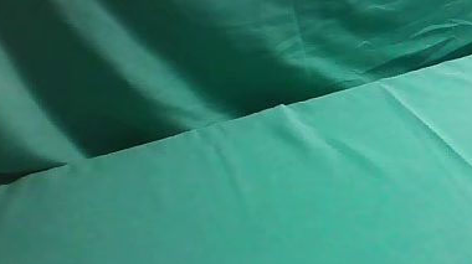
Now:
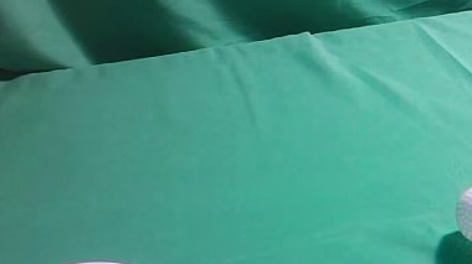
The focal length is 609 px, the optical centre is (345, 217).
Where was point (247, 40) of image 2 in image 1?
[227, 117]
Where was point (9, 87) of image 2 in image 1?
[11, 190]
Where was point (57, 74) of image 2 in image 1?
[55, 172]
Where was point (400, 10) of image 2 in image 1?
[365, 72]
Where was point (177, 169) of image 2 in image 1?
[175, 257]
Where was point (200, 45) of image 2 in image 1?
[184, 128]
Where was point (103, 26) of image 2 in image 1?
[93, 122]
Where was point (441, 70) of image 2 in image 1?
[407, 131]
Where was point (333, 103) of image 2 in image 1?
[311, 175]
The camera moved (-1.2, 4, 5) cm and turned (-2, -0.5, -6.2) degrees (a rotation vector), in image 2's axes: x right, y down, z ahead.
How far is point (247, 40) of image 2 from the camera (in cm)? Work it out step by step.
In image 1: (227, 117)
Lens distortion: small
Without the rotation = (227, 117) rotated by (2, 0.5, 6.2) degrees = (244, 83)
Shift in y = 83 - 40 = 43 px
Pixels from centre = 83 - 217 = -134 px
Depth = (focal length * move down - pixels from centre * move ahead) / shift = (609 * 4 - (-134) * 5) / 43 = (2436 - (-670)) / 43 = 3106 / 43 = 72.2 cm
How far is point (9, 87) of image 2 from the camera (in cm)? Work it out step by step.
In image 1: (11, 190)
Lens distortion: small
Without the rotation = (11, 190) rotated by (2, 0.5, 6.2) degrees = (23, 133)
Shift in y = 133 - 87 = 46 px
Pixels from centre = 133 - 217 = -84 px
Depth = (focal length * move down - pixels from centre * move ahead) / shift = (609 * 4 - (-84) * 5) / 46 = (2436 - (-420)) / 46 = 2856 / 46 = 62.1 cm
